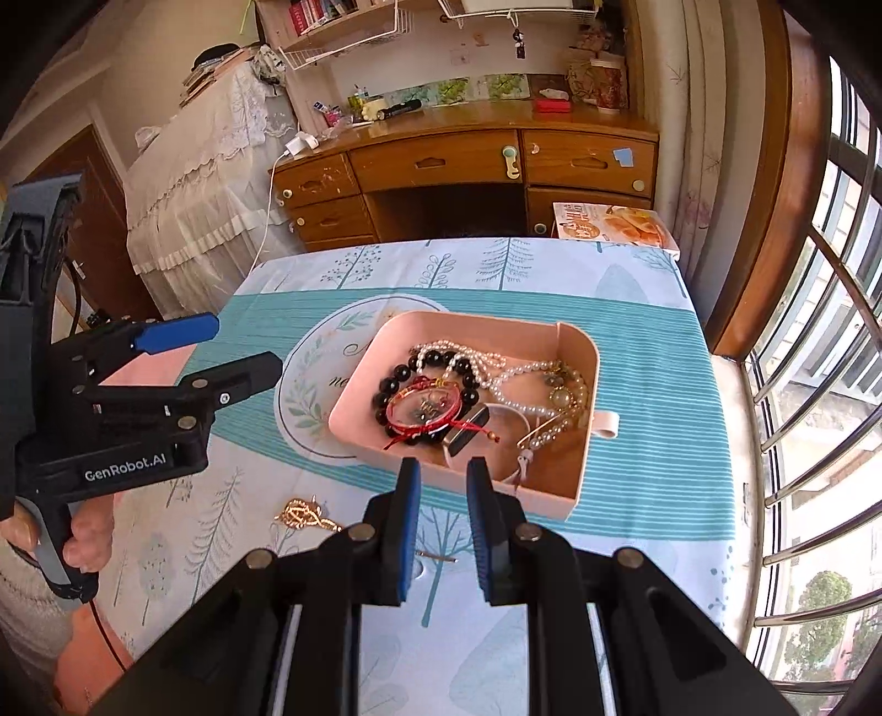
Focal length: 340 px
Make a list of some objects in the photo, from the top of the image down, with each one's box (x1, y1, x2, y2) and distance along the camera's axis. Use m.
wooden desk: [274, 100, 658, 251]; 0.735 m
white power adapter: [286, 131, 319, 157]; 0.875 m
orange food box: [553, 202, 680, 260]; 0.562 m
pink plastic tray: [329, 311, 618, 519]; 0.211 m
pearl necklace: [415, 340, 506, 389]; 0.286 m
pearl necklace: [489, 361, 588, 450]; 0.244 m
red string bracelet: [383, 375, 499, 450]; 0.267 m
gold hair clip: [275, 495, 343, 532]; 0.240 m

